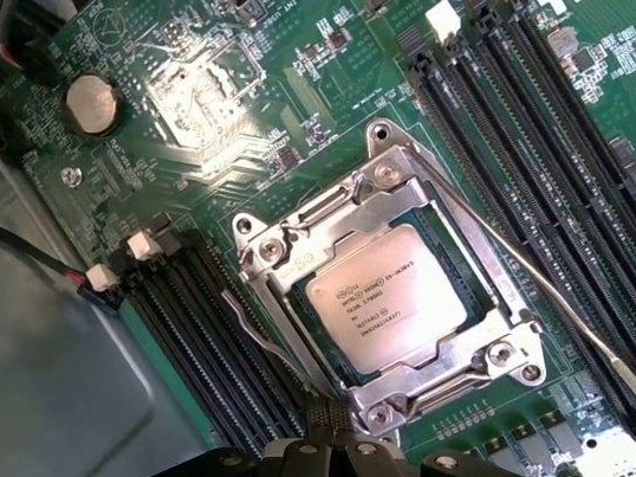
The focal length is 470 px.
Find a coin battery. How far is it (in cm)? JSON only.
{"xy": [92, 104], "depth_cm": 16.1}
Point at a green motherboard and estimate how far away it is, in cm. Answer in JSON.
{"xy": [302, 52], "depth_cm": 14.9}
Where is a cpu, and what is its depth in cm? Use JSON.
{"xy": [387, 298], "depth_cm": 14.9}
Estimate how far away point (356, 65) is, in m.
0.147
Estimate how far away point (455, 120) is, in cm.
13.9
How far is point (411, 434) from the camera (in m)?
0.163
